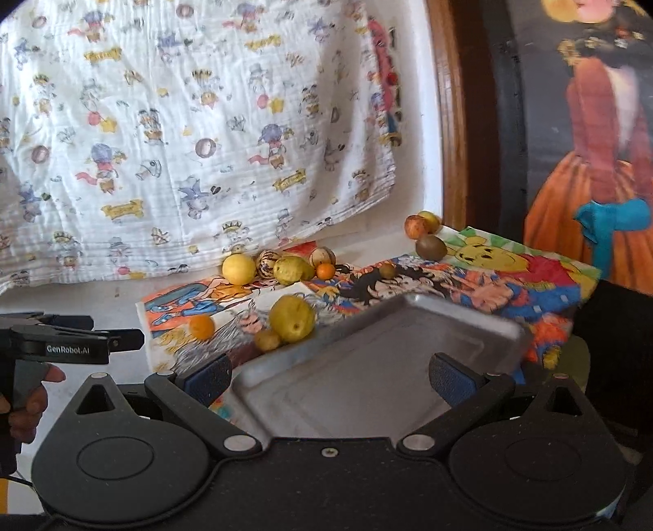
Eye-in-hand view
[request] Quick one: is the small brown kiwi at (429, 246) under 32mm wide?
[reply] no
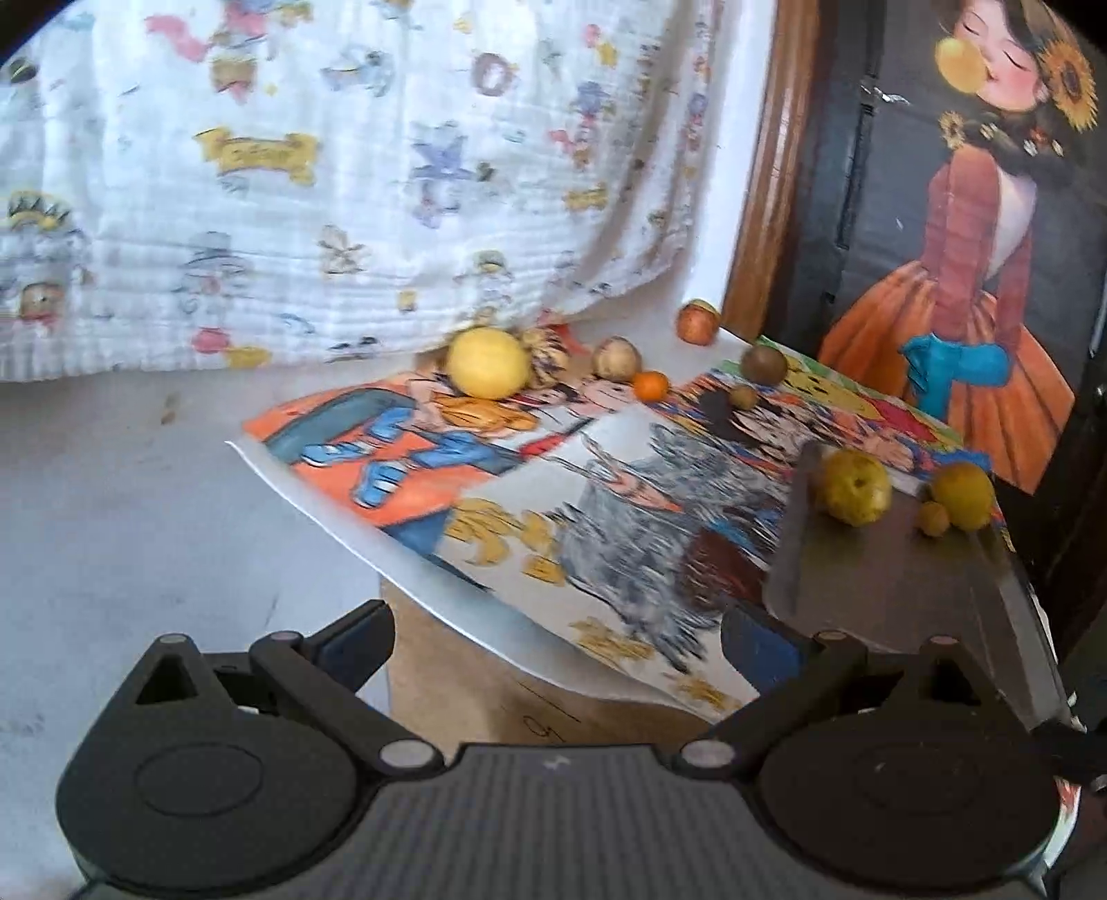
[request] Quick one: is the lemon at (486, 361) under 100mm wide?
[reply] yes
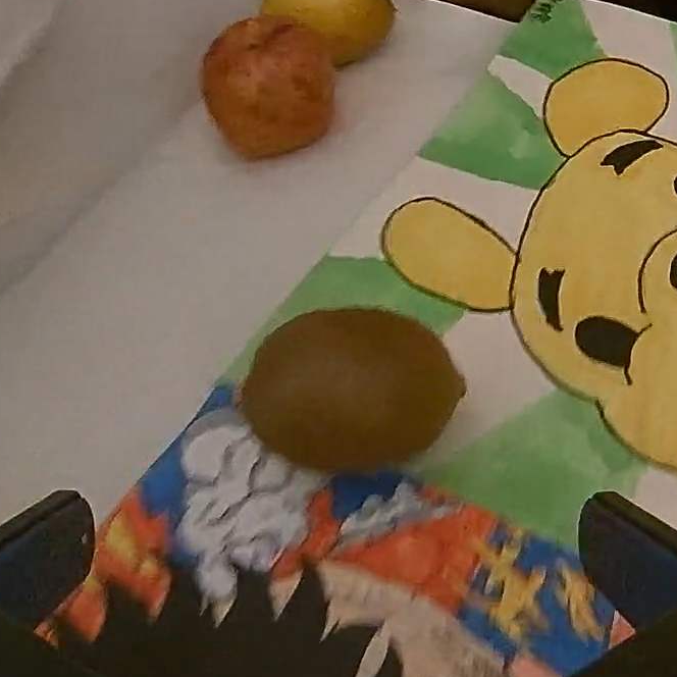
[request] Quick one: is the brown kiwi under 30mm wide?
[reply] no
